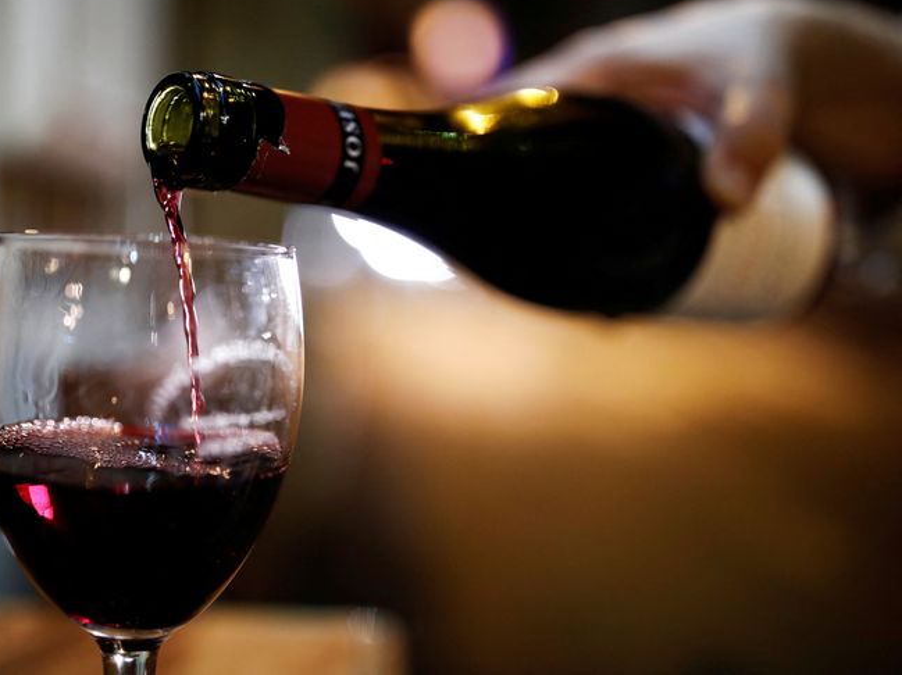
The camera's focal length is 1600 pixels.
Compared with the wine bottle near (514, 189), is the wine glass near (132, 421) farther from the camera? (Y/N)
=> N
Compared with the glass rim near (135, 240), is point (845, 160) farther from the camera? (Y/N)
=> Y
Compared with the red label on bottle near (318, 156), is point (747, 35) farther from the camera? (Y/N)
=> Y
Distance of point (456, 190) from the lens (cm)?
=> 46.9 cm
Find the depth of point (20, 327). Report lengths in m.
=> 0.332 m
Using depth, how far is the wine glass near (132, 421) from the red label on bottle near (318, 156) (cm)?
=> 7.2 cm
